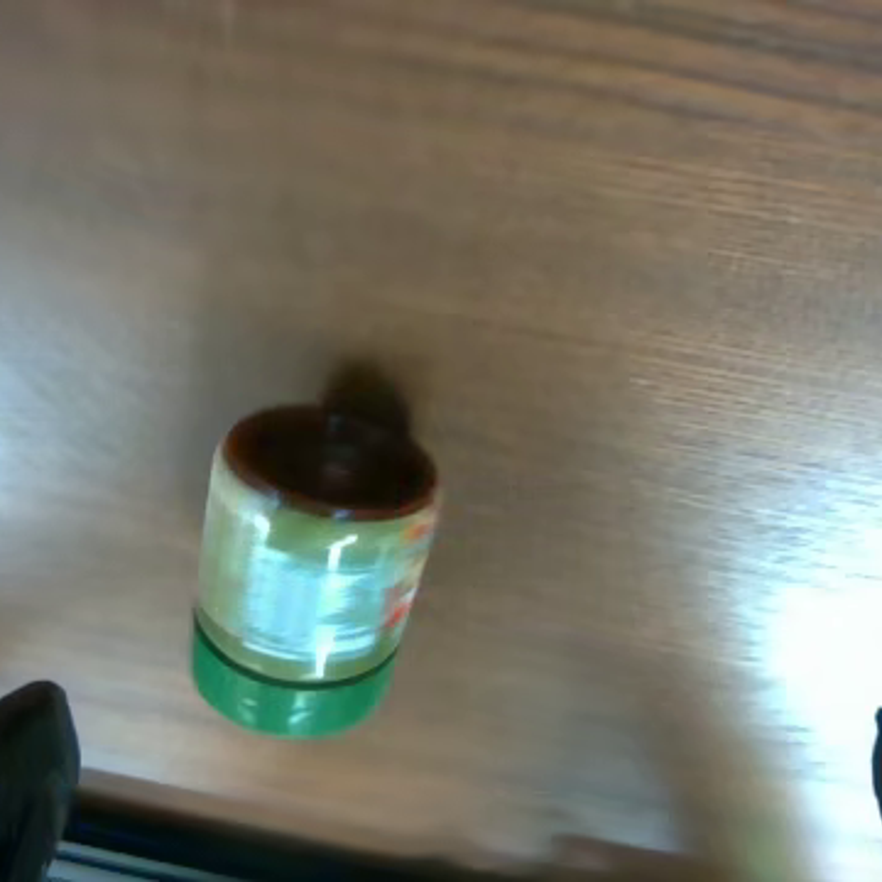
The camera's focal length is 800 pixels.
How much further along its pointing direction must the tool tip go to reach the level of the green-lidded jar at (317, 535), in mm? 103
Compute the lateral displacement of the green-lidded jar at (317, 535) from the center of the fingertips. Measure in mm. Positive means right. -38
How long is a straight line from the fingertips to the green lid, in mm? 146
